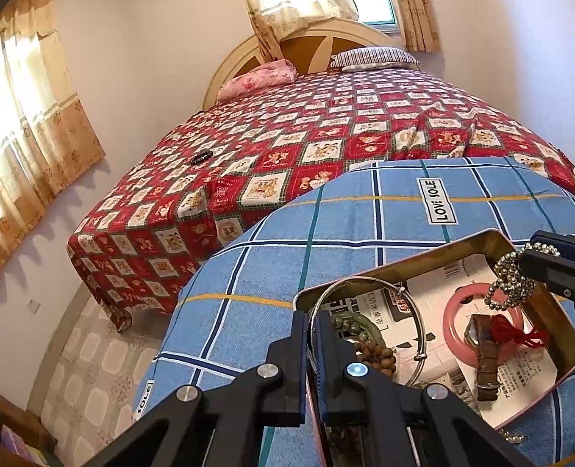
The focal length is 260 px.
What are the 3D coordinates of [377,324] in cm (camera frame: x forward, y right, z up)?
(20.5, 7.7, -7.8)

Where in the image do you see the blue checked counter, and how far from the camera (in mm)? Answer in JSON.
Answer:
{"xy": [346, 230], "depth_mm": 294}

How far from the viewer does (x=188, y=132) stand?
1.269 metres

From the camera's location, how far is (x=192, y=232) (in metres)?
0.562

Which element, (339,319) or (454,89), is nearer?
(339,319)

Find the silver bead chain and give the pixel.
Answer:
(510, 282)

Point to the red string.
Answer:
(515,334)

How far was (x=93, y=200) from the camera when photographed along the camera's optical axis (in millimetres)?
1599

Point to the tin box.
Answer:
[559, 323]

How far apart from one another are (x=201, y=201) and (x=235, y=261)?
0.284 m

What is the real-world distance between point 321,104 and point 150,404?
967 mm

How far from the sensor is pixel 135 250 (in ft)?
2.117

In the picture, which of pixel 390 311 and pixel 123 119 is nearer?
pixel 390 311

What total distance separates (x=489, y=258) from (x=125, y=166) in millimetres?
2433

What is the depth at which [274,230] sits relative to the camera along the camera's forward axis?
331 millimetres

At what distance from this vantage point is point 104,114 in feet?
5.303

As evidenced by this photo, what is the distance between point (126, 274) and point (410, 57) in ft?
6.868

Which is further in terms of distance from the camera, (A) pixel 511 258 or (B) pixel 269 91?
(B) pixel 269 91

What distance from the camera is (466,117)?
19.96 inches

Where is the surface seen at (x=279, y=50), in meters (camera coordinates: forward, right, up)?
(1.806, -0.099, 1.551)

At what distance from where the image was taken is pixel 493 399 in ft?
0.352

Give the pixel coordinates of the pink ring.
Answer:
[448, 323]
